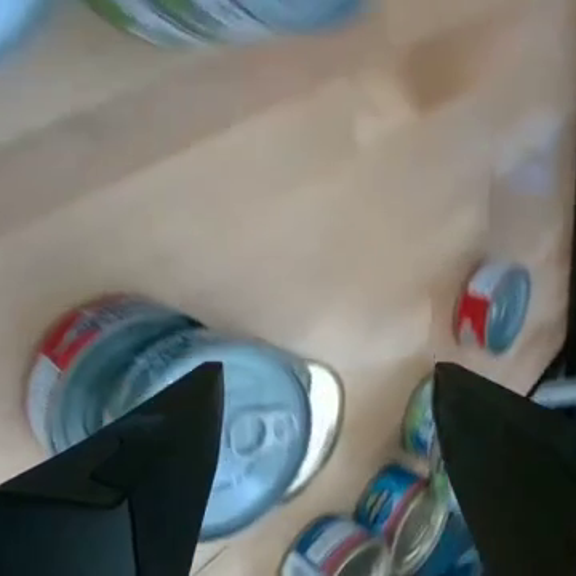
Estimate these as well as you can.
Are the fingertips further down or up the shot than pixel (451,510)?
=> up
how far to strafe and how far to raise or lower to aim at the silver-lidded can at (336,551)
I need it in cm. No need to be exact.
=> 2 right; 24 down
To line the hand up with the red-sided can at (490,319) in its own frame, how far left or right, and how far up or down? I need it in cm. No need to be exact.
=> 16 right; 12 down
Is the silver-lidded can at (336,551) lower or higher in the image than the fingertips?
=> lower
